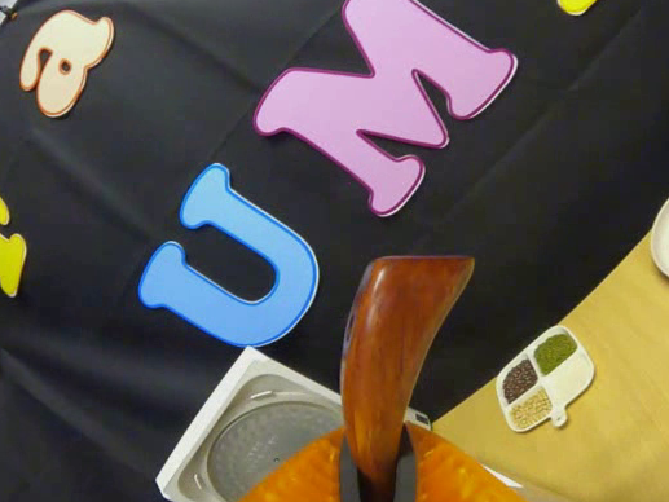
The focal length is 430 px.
Question: Say the depth of the spot at (322, 303). Measure in mm.
Answer: Somewhere near 735mm.

Question: Compute the depth of the spot at (553, 123) in camera coordinates. Measure in mm.
Answer: Around 579mm.

Question: What margin of depth does the spot at (49, 60) have over the lid located at (249, 434) in mm?
Answer: Just about 206mm.

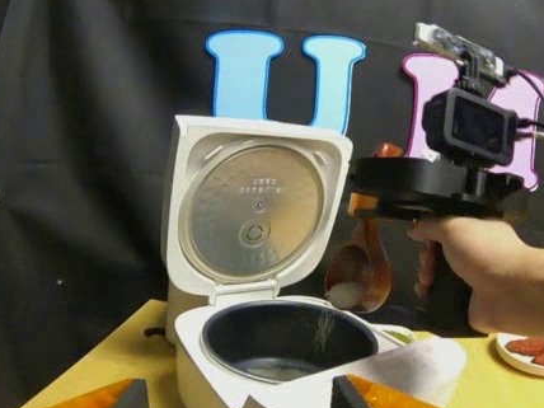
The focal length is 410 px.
Question: Say the depth of the rice cooker located at (272, 393). Measure in mm.
Answer: Somewhere near 291mm.

Question: Compute the depth of the spot at (379, 376) in camera coordinates. Measure in mm.
Answer: Around 321mm.

Question: What margin of depth does the spot at (94, 146) have over the spot at (501, 392) in mm?
Answer: Just about 322mm.

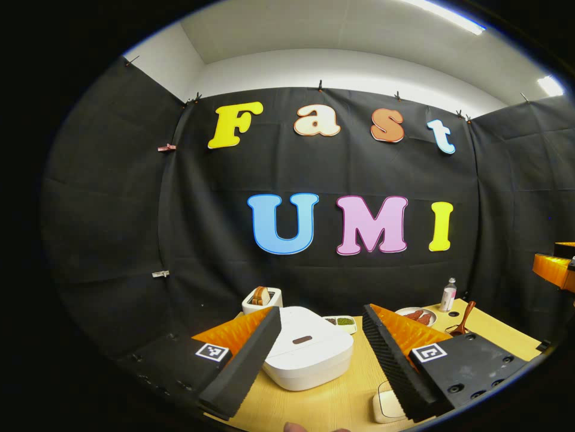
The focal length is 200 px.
Question: Say the depth of the small dish located at (344, 323). Measure in mm.
Answer: Somewhere near 679mm.

Question: Compute the depth of the toaster located at (262, 298) in camera coordinates. Measure in mm.
Answer: Around 643mm.

Question: What margin of depth does the spot at (218, 271) have over the small bottle located at (449, 294) in mm?
Answer: Just about 361mm.

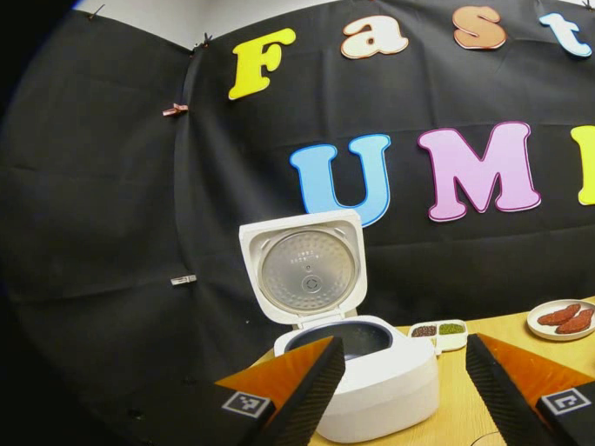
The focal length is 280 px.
Question: Say the depth of the spot at (216, 180). Measure in mm.
Answer: Somewhere near 1037mm.

Question: Compute the depth of the white rice cooker located at (371, 380) in camera coordinates. Measure in mm.
Answer: Around 285mm.

Question: What margin of depth does the spot at (197, 227) have over the spot at (350, 137) in mm?
Answer: Just about 222mm.

